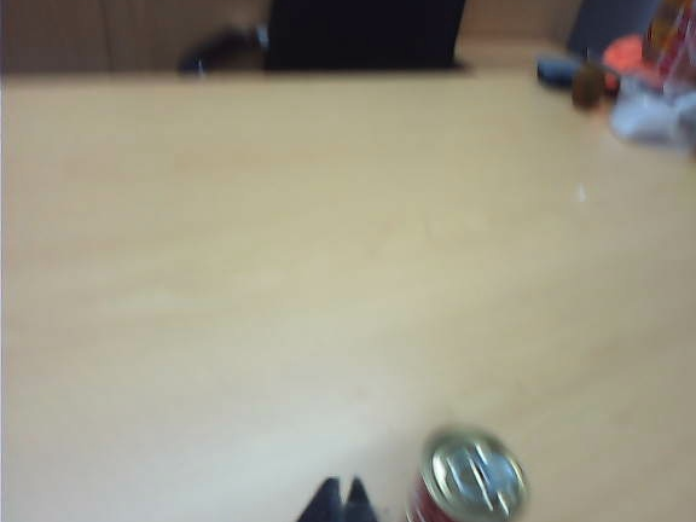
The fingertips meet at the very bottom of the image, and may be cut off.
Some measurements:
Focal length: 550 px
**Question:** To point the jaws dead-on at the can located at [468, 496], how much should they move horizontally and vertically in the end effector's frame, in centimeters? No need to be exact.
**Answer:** Right: 4 cm, then down: 15 cm.

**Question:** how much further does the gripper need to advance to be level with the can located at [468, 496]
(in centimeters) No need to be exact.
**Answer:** 12 cm.

